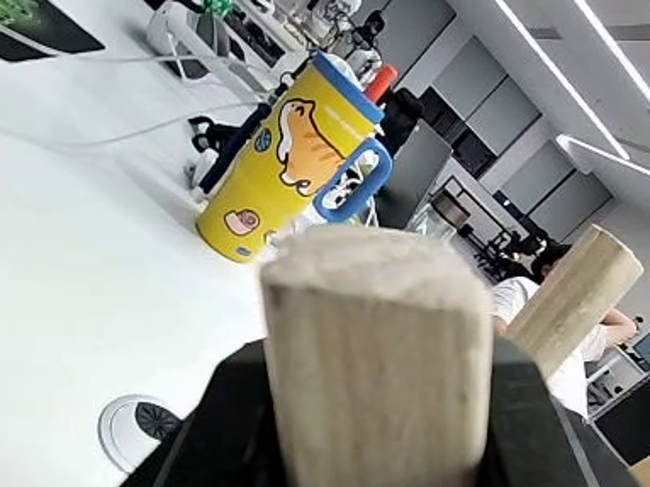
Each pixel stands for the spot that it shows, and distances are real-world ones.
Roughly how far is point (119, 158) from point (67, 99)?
0.086 metres

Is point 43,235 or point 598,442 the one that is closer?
point 598,442

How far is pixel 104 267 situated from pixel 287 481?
1.138 feet

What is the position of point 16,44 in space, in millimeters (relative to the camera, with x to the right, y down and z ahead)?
(-304, -193, 570)

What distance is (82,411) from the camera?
26.5cm

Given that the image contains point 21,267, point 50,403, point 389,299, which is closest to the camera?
point 389,299

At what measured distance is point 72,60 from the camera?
64.4cm

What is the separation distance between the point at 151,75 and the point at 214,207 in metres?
0.396

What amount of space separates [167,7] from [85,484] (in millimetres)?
832

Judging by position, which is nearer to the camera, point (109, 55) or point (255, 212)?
point (255, 212)

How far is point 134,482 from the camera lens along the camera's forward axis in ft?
0.200

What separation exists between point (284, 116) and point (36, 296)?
0.258m

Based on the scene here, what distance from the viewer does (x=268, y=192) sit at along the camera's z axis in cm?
49.7

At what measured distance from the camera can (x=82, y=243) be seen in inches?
15.04

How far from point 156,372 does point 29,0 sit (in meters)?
0.581

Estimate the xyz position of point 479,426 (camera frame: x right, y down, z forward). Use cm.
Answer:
(1.8, 2.1, 5.7)

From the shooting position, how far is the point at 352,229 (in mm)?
71

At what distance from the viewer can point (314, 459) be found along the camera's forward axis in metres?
0.060

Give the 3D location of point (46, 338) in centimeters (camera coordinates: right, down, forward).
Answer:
(-15.0, 5.3, 29.0)

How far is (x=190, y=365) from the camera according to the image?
351 millimetres

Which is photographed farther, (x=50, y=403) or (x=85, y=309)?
(x=85, y=309)

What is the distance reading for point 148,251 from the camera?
0.431m

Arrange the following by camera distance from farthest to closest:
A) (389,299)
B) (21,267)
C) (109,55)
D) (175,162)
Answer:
(109,55) → (175,162) → (21,267) → (389,299)
